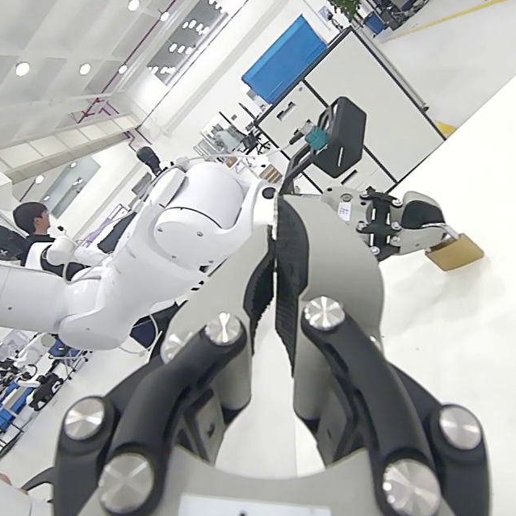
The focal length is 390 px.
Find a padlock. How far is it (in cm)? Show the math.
Pixel: (455, 250)
Edges: (436, 265), (476, 244)
Apparent size = √((476 - 436)² + (265 - 244)²) = 45 px
True size ≈ 4.2 cm
Depth = focal length × true size / apparent size = 390 × 4.2 / 45 = 36.4 cm
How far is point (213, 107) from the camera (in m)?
6.328
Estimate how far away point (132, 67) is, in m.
6.325
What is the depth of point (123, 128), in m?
6.424
